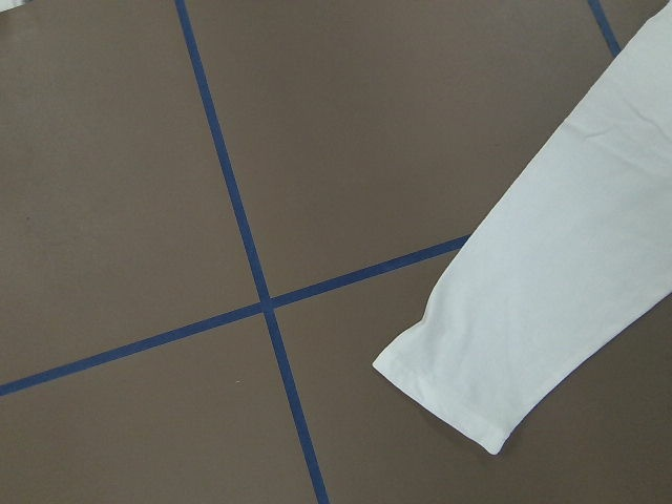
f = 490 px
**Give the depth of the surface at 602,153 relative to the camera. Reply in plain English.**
That's 461 millimeters.

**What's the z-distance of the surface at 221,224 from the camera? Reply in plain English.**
About 477 millimeters from the camera.

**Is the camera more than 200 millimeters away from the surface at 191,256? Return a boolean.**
True

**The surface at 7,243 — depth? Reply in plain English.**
Around 489 millimeters.

